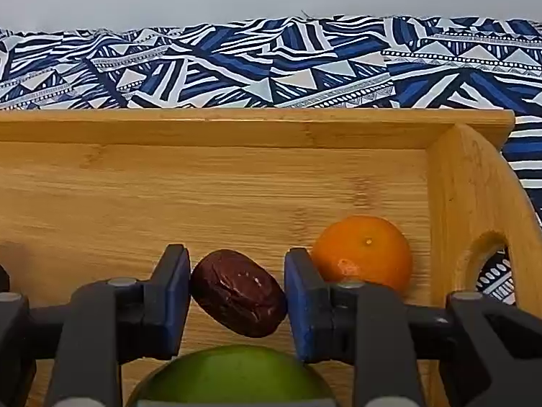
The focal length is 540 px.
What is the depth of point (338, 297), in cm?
9.9
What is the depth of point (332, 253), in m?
0.175
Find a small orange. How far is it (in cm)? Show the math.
Location: (370, 248)
Edge pixels: (315, 242), (412, 259)
Size in the image = sqrt((412 - 315)^2 + (259 - 242)^2) = 98 px
Real size ≈ 3.4 cm
Distance from the camera = focal length * real size / size in the image = 540 * 3.4 / 98 = 18.7 cm
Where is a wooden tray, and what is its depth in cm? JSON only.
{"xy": [78, 197], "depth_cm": 25.7}
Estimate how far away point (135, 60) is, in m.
0.438
